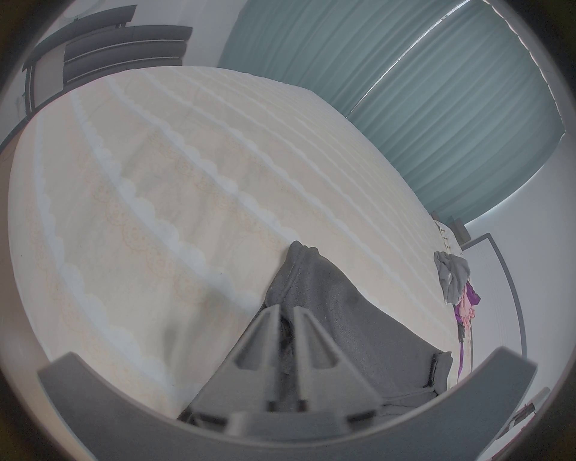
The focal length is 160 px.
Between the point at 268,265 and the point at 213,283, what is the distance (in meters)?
0.048

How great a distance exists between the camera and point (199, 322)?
0.283 feet

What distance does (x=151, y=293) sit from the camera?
0.078 metres

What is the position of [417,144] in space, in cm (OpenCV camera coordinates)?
(115.6, -76.9, 102.7)

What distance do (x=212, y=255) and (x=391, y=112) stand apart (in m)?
1.643

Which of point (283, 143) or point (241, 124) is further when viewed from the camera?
point (283, 143)

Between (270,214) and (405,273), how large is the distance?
0.303 meters

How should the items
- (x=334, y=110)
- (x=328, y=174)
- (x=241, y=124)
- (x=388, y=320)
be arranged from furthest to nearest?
(x=334, y=110), (x=328, y=174), (x=241, y=124), (x=388, y=320)

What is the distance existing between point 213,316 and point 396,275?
11.54 inches

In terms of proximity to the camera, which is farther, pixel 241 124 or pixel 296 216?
pixel 241 124

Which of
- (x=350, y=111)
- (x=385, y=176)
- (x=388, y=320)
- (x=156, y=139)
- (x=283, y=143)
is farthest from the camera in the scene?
(x=350, y=111)

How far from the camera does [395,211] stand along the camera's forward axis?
1.337ft

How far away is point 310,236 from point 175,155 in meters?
0.171

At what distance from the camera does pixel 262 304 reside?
0.115 meters

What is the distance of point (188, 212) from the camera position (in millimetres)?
116

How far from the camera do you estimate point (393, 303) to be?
0.203 metres

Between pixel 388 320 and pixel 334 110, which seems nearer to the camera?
pixel 388 320

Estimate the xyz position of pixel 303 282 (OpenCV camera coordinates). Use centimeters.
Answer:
(1.4, 4.5, 13.2)

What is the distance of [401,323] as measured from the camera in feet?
0.634

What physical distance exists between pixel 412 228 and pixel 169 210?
0.624 m

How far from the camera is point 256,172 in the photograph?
0.180 m

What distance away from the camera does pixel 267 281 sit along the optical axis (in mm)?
126

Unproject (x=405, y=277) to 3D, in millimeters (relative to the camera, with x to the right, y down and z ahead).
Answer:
(237, 94, 262)
